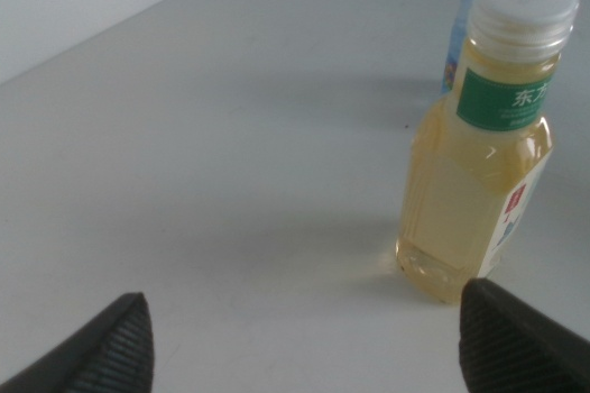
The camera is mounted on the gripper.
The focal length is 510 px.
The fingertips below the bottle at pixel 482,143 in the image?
Yes.
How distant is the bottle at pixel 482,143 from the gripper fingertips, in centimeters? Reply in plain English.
The separation between the fingertips and the bottle at pixel 482,143 measures 15.5 centimeters.
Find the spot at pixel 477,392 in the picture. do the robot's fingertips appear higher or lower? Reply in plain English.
The robot's fingertips are higher in the picture.
